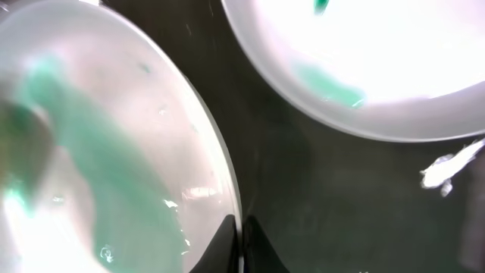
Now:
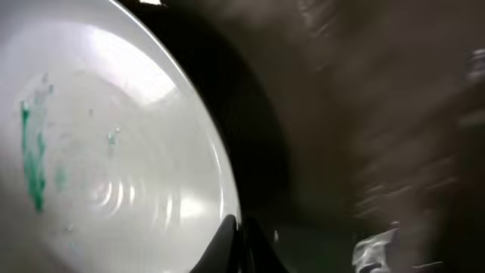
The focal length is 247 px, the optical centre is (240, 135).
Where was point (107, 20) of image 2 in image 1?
out of view
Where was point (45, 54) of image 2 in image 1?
out of view
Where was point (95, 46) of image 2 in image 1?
out of view
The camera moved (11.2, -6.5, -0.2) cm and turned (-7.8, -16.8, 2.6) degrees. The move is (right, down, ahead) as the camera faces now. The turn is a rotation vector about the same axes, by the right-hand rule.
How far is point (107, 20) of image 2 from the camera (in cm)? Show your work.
Same point in image 1: out of view, so can't triangulate
Depth by eye ~ 10.3 cm
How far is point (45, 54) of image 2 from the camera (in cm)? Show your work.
Same point in image 1: out of view, so can't triangulate
Depth by eye ~ 11.9 cm
